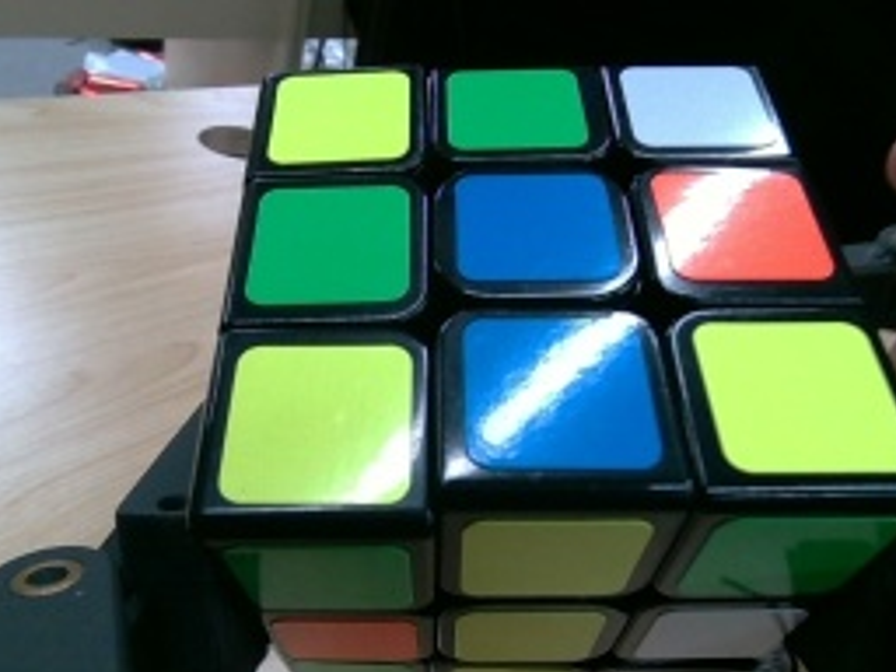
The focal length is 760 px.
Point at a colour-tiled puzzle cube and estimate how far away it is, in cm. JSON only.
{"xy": [561, 453], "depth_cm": 6.4}
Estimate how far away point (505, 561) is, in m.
0.070
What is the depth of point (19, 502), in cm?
21.6
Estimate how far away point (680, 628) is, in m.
0.082
